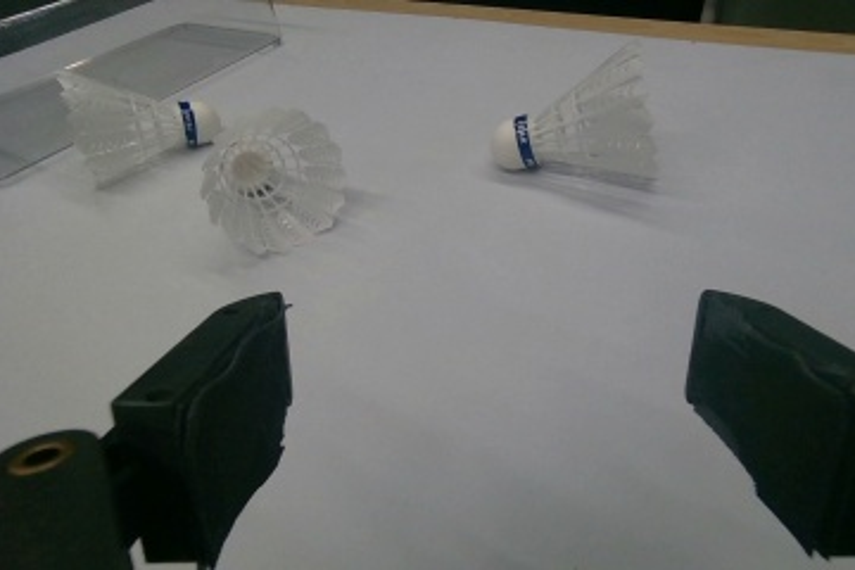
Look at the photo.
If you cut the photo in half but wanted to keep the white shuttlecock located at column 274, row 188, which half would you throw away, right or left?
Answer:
right
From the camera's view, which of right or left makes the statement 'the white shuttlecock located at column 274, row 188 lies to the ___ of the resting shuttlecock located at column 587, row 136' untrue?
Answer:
right
